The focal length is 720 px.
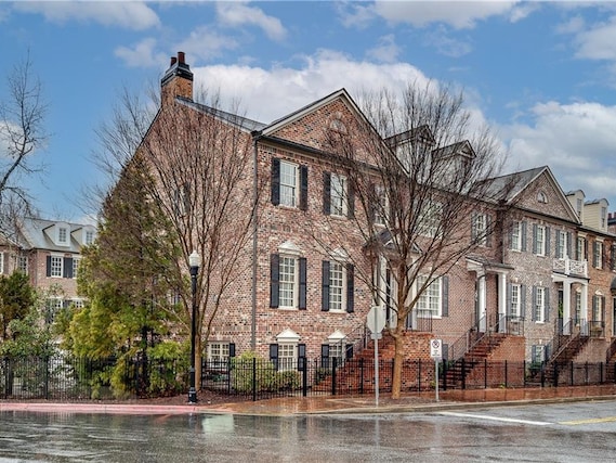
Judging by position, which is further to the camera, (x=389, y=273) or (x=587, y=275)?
(x=587, y=275)

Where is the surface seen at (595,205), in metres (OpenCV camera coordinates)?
(18.16, -1.64, 45.97)

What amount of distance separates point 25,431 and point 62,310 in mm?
11840

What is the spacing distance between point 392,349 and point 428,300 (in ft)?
18.5

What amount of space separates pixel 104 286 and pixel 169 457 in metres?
12.2

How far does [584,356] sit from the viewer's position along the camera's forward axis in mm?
37240

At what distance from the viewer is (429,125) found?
2132 cm

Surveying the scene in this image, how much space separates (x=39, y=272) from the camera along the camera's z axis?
50.8m

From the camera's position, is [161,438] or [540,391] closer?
[161,438]

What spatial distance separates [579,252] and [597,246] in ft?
9.01

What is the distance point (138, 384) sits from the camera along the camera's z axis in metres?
21.8

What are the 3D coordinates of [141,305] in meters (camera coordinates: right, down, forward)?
(-5.13, 2.26, 22.16)

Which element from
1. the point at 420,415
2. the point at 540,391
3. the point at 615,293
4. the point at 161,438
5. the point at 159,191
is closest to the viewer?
the point at 161,438

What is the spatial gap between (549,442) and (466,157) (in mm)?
10236

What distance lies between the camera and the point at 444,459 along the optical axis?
37.1ft

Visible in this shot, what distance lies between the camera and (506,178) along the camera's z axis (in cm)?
3110

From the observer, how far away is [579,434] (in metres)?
15.6

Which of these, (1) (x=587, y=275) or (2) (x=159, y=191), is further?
(1) (x=587, y=275)

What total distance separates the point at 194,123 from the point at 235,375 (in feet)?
25.4

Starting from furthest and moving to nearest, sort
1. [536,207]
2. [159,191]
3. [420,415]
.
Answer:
[536,207] → [159,191] → [420,415]

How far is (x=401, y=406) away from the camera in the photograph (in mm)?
20005

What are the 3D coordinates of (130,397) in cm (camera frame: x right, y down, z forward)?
(-529, 493, 2145)

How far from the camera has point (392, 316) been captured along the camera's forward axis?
94.8 feet
